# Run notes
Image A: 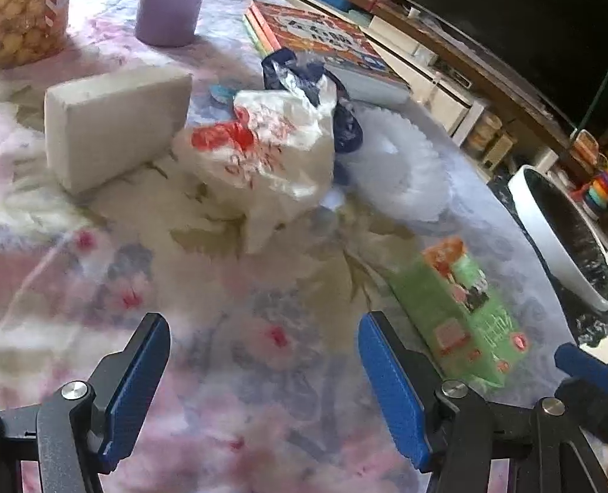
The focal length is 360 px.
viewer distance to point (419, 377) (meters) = 0.09
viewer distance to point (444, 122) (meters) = 1.23
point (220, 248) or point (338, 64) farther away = point (338, 64)
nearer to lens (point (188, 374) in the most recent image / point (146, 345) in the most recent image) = point (146, 345) in the most recent image
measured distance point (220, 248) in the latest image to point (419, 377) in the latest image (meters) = 0.14
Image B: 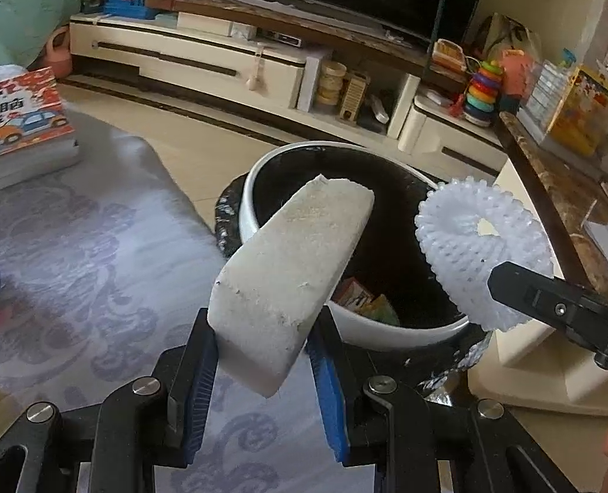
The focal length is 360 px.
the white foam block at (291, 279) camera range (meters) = 0.10
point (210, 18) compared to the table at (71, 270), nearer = table at (71, 270)
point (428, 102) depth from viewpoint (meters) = 1.15
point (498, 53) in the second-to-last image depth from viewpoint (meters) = 1.19
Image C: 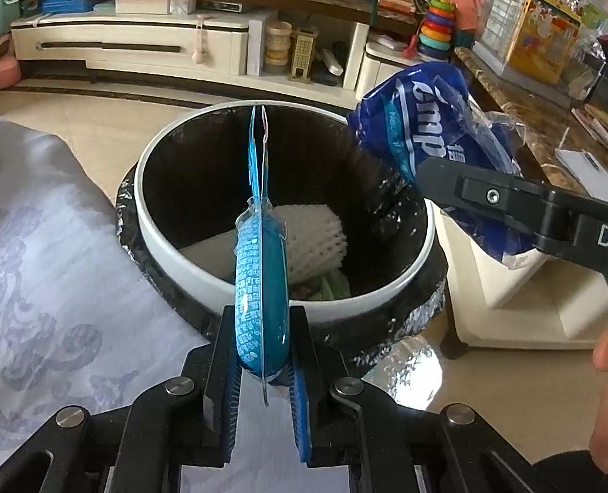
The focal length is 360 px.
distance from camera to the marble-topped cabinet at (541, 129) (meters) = 0.60
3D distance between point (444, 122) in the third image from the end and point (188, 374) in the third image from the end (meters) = 1.32
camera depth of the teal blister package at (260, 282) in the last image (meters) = 0.10
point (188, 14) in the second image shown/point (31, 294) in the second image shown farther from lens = point (188, 14) in the second image shown
